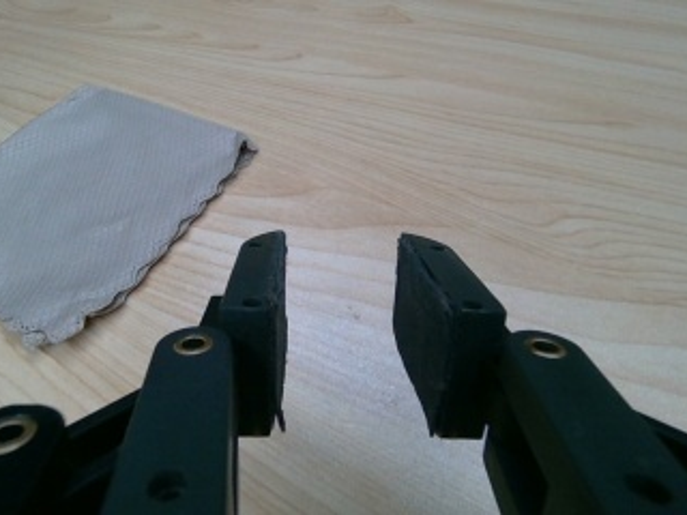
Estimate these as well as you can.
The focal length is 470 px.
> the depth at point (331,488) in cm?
Looks like 13.3 cm.
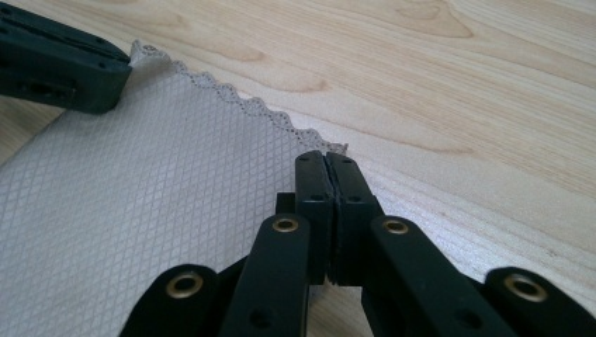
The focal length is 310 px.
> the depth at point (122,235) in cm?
Looks like 9.2 cm.
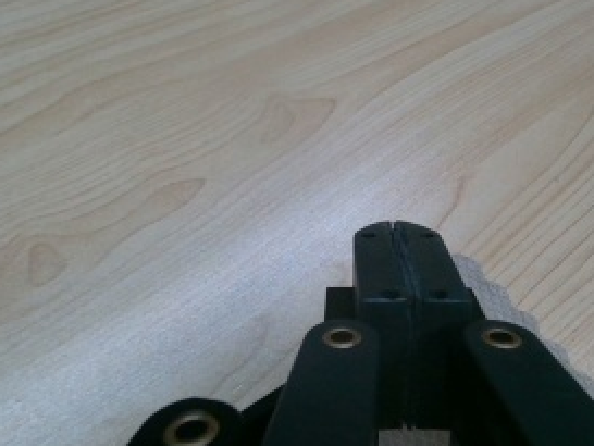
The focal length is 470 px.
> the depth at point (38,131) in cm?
Looks like 18.7 cm.
